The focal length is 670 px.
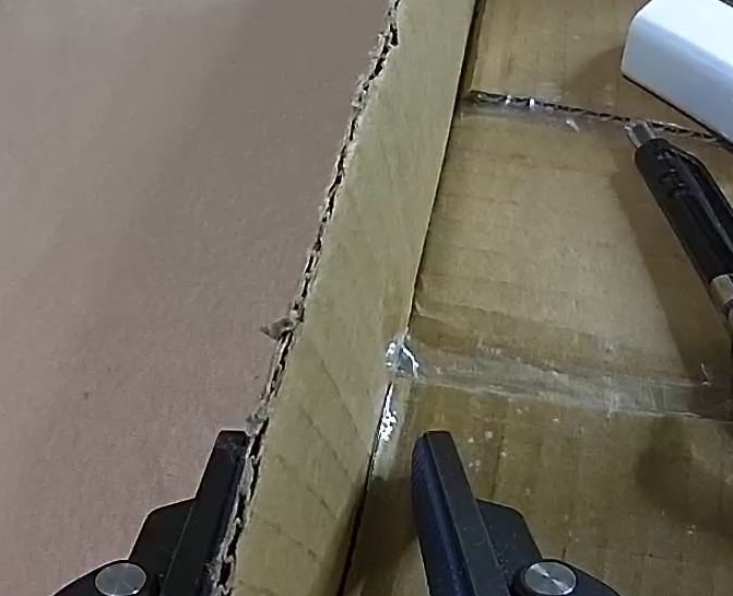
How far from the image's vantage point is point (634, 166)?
0.551 feet

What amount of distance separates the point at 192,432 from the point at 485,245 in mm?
81

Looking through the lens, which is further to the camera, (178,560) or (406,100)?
(406,100)

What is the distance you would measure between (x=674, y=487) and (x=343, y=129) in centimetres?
12.7

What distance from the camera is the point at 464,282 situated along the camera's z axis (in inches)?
6.10

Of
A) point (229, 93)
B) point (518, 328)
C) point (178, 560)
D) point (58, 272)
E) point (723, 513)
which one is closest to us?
point (178, 560)

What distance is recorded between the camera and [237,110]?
0.193 meters

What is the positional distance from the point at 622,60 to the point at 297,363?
0.478 feet

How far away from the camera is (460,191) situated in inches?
6.63

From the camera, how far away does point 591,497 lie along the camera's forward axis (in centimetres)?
12.7

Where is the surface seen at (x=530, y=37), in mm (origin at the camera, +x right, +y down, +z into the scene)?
(51, -80, 192)

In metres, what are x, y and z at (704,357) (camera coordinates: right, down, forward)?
(0.077, 0.014, 0.140)

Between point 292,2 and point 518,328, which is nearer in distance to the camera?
point 518,328

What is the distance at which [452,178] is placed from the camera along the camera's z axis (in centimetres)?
17.1

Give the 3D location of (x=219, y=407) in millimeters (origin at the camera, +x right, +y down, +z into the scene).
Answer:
(-33, 25, 147)

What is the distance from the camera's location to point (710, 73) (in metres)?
0.155

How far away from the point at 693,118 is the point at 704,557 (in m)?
0.120

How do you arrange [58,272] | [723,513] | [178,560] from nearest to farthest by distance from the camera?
[178,560] < [723,513] < [58,272]

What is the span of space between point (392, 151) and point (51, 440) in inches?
4.06

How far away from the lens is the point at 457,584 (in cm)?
8.5

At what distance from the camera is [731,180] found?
0.532 feet

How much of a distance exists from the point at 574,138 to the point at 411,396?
8.6 centimetres

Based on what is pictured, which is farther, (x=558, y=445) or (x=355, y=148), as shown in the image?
(x=558, y=445)
